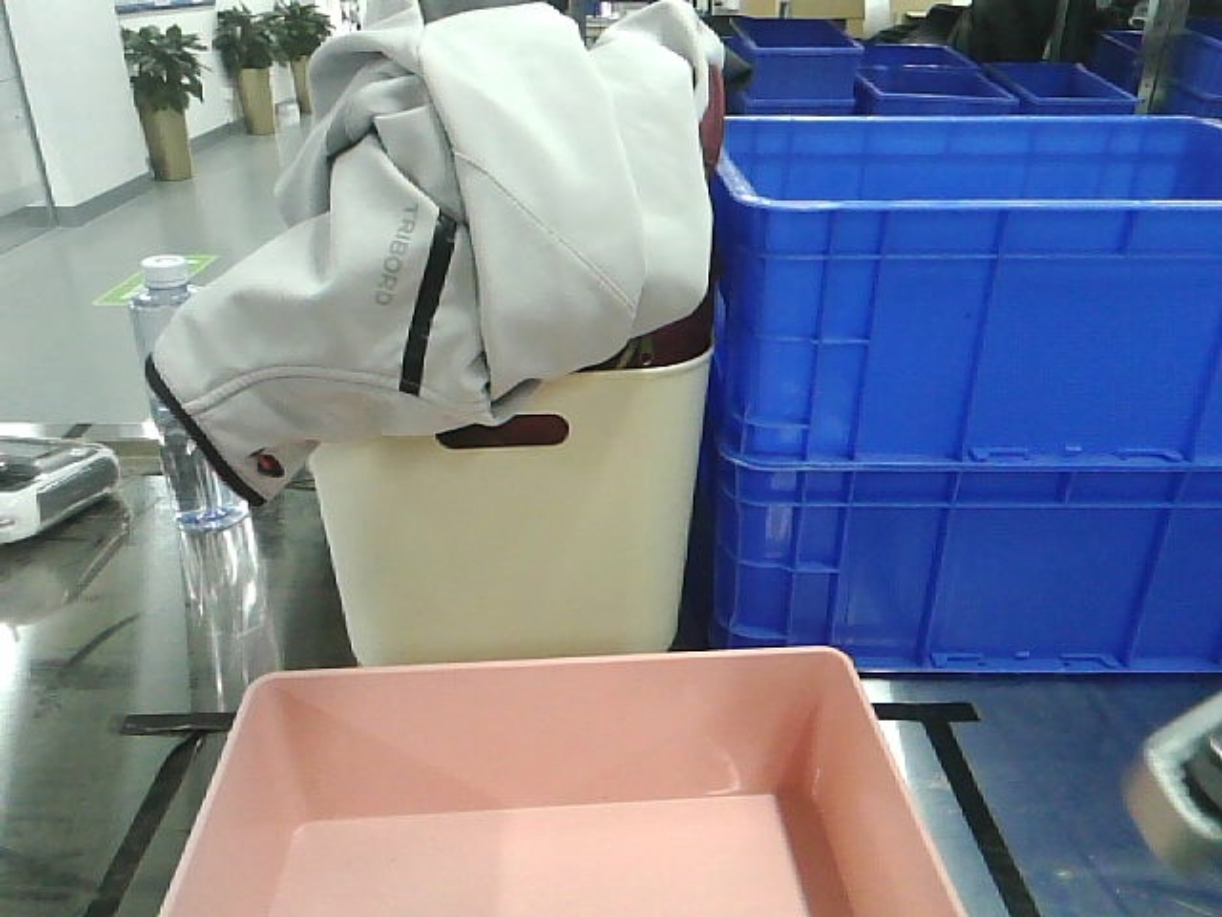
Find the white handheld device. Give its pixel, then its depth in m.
(42, 488), 0.778 m
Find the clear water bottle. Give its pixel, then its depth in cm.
(216, 547), 81.0 cm
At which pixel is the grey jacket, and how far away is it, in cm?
(482, 205), 41.0 cm
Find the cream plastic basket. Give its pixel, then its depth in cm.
(585, 543), 58.6 cm
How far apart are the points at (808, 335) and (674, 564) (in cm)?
17.3
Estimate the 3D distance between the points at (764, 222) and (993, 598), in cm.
30.6
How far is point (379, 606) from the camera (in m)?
0.60
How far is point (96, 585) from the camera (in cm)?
74.8
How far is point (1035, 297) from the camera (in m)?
0.54
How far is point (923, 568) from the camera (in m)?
0.62
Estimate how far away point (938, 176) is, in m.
0.80
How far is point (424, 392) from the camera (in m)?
0.44
